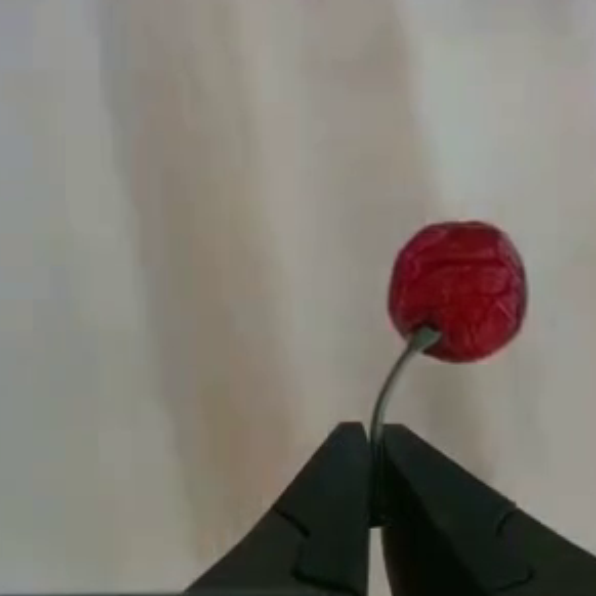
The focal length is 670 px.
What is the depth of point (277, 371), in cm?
15.8
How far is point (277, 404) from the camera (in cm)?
15.7
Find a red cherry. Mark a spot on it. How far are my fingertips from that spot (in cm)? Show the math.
Where the fingertips would meet: at (388, 452), depth ≈ 10.9 cm
Red cherry: at (455, 293), depth ≈ 11.5 cm
Ahead = object depth − fingertip depth = 11.5 − 10.9 = 0.6 cm
Right of the fingertips ≈ 1.2 cm
Down from the fingertips ≈ -2.6 cm
Distance = √(ahead² + right² + down²) = √(0.6² + 1.2² + (-2.6)²) = 2.9 cm
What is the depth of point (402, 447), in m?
0.096
